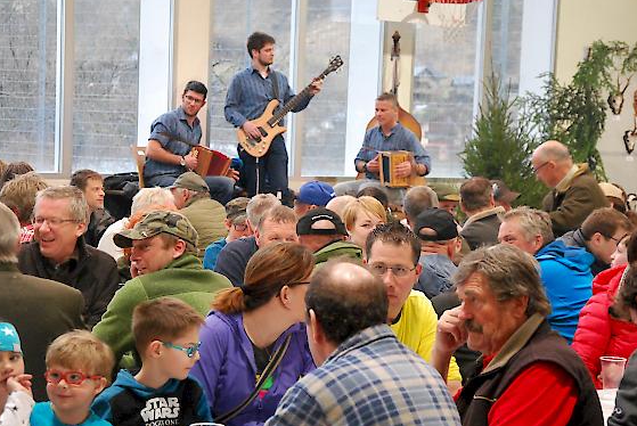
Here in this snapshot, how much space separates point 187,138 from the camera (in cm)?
1043

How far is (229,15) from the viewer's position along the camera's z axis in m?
12.7

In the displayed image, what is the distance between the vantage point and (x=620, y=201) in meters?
9.35

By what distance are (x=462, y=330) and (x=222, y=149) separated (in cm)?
940

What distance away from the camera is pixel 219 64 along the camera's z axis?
12.7 meters

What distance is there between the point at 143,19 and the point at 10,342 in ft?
30.5

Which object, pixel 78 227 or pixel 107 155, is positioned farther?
pixel 107 155

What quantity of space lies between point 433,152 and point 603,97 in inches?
98.1

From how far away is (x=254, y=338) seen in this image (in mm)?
3880

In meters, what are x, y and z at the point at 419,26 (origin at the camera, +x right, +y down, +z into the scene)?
(1.31, -2.40, 14.69)

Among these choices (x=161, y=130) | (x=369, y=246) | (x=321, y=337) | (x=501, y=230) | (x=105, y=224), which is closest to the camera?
(x=321, y=337)

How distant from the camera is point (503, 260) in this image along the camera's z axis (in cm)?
328

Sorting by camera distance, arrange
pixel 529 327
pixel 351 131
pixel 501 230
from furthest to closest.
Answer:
pixel 351 131, pixel 501 230, pixel 529 327

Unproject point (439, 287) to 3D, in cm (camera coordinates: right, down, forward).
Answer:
(58, 36, 542)

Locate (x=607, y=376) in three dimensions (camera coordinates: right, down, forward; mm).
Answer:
(1084, 612, 4268)

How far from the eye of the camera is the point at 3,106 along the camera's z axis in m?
11.2

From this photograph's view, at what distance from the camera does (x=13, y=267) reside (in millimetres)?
3778

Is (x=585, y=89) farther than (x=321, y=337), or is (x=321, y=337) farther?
(x=585, y=89)

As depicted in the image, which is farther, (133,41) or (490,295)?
(133,41)

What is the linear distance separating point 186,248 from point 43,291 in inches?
33.5

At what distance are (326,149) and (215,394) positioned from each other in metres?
10.2

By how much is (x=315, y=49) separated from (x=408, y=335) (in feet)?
31.3

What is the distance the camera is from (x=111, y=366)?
3.48m
